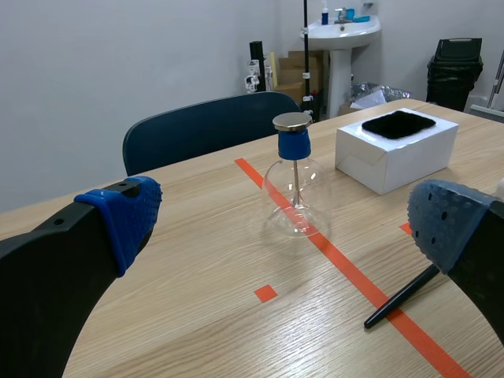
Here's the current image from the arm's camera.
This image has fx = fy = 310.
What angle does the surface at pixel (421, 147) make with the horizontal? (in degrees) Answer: About 89°
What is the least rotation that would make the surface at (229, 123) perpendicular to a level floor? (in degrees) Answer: About 33°
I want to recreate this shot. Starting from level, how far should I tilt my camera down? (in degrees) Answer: About 32°
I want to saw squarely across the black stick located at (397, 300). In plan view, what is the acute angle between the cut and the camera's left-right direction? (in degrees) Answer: About 61°
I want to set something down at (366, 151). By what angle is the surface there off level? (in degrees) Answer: About 90°
